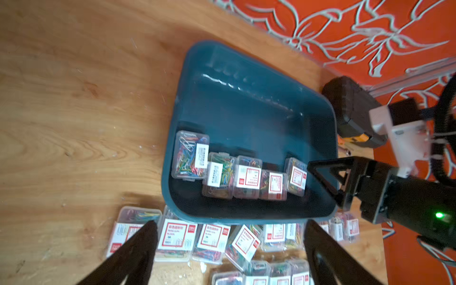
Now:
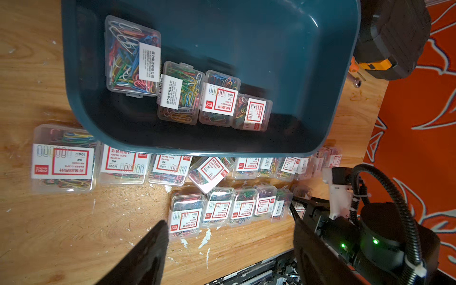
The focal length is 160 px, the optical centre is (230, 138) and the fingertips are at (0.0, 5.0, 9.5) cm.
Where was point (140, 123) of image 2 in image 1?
[190, 200]
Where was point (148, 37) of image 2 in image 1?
[201, 139]
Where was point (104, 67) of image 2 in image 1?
[172, 162]
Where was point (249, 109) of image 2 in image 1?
[270, 181]
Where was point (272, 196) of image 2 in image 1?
[305, 272]
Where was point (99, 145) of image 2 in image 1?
[160, 222]
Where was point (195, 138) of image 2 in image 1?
[231, 210]
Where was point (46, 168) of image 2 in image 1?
[119, 246]
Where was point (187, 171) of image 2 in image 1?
[224, 246]
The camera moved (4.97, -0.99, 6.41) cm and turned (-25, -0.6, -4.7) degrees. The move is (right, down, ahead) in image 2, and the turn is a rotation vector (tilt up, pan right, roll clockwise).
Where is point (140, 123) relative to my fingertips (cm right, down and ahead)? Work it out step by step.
In image 1: (190, 200)
Lens distortion: small
Corrected for the turn = (190, 200) rotated by (25, 0.6, 4.7) degrees = (192, 124)
Disparity in x = 192 - 140 = 52 px
Pixels from centre = 192 - 230 = -38 px
Depth = (focal length × move right - pixels from centre × move ahead) / disparity = (160 × 4.97 - (-38) × 6.41) / 52 = (795.2 - (-243.58)) / 52 = 1038.78 / 52 = 20.0 cm
Right of the camera ≈ -11.3 cm
Down from the camera ≈ -1.7 cm
From the fingertips = (right, down, depth) - fingertips = (-11.3, -1.7, 20.0) - (0.0, 5.0, 9.5) = (-11.3, -6.7, 10.5) cm
Between the fingers? no
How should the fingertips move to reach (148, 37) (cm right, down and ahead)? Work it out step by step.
In image 1: (201, 139)
Lens distortion: small
Corrected for the turn = (201, 139) rotated by (25, 0.6, 4.7) degrees = (203, 62)
Disparity in x = 203 - 148 = 55 px
Pixels from centre = 203 - 230 = -27 px
Depth = (focal length × move right - pixels from centre × move ahead) / disparity = (160 × 4.97 - (-27) × 6.41) / 55 = (795.2 - (-173.07)) / 55 = 968.27 / 55 = 17.6 cm
Right of the camera ≈ -9.1 cm
Down from the camera ≈ -10.4 cm
From the fingertips = (right, down, depth) - fingertips = (-9.1, -10.4, 17.6) - (0.0, 5.0, 9.5) = (-9.1, -15.4, 8.1) cm
Between the fingers? no
